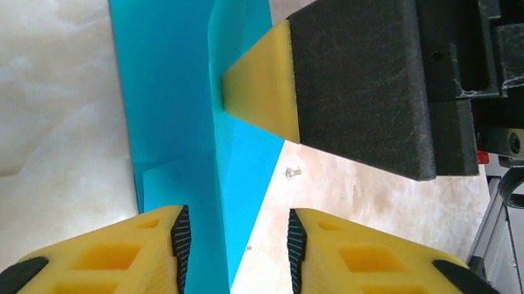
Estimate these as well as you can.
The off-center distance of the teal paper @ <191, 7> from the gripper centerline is 0.9 in to the left.
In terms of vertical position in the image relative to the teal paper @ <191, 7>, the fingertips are further down.
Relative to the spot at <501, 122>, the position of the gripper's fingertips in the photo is lower.
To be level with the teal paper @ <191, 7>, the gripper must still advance 3.7 in.
